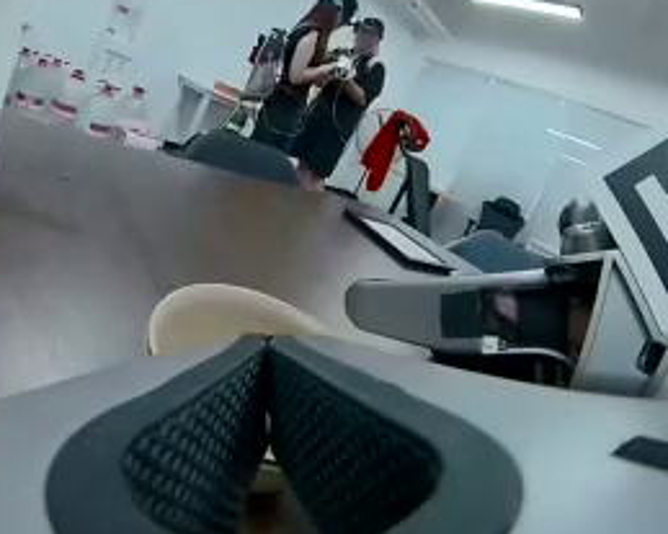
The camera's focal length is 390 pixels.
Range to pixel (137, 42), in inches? Approximately 95.8 in.
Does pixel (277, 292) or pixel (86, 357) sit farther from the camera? Pixel (277, 292) is the farther one.
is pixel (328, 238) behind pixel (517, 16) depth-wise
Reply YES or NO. NO
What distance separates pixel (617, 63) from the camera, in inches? 143.1 in, roughly.
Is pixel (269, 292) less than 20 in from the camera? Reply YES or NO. YES
